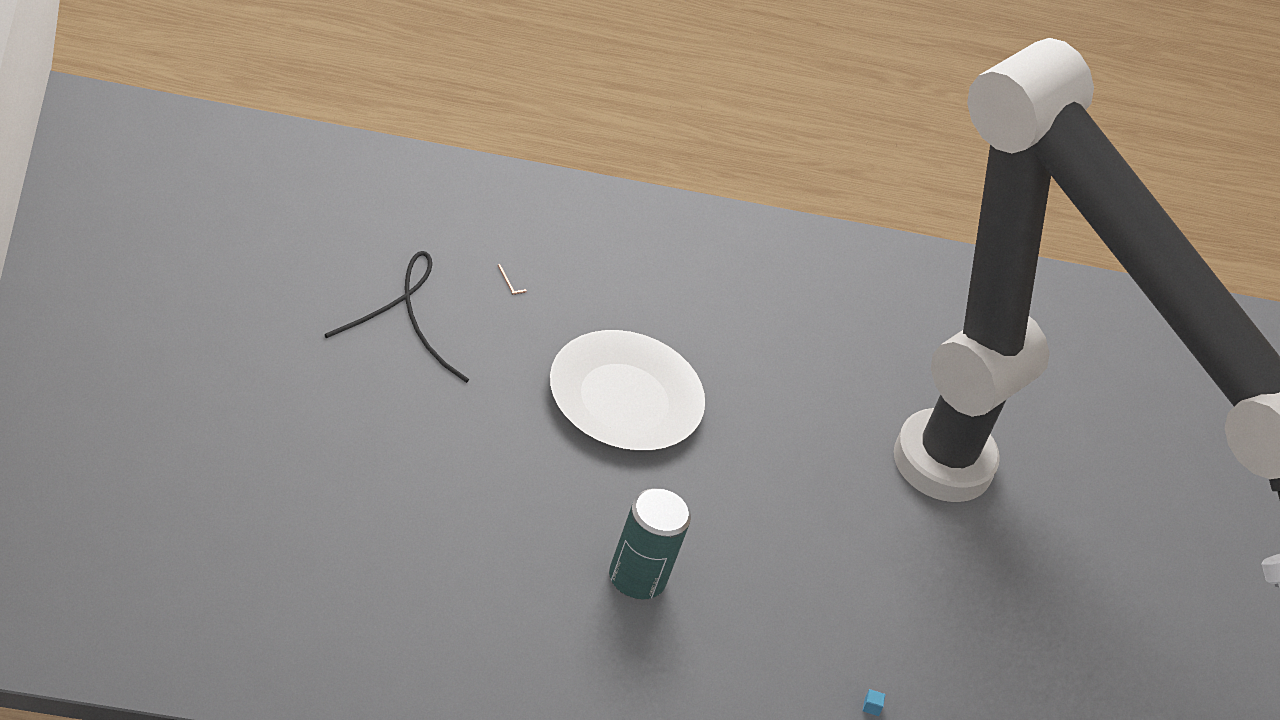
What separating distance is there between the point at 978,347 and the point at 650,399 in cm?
40.1

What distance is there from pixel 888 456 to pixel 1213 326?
501mm

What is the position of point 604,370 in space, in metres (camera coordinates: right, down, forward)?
(-0.042, 0.012, 3.629)

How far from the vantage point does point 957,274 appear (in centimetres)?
388.6

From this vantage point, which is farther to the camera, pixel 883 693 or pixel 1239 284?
pixel 1239 284

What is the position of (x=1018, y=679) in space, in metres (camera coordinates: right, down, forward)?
(0.425, 0.359, 3.462)

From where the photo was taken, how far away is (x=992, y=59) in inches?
215.97

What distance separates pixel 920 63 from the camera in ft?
17.821

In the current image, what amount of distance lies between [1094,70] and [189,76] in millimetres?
1640

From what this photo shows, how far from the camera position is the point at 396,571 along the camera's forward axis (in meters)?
3.362

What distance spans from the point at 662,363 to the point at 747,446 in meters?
0.145

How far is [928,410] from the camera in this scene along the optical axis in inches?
144.25

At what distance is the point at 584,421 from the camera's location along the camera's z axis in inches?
139.97

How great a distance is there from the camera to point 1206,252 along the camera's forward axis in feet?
17.285

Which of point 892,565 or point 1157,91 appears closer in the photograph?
point 892,565

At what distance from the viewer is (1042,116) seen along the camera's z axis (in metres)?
3.254

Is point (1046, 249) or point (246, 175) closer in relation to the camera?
point (246, 175)
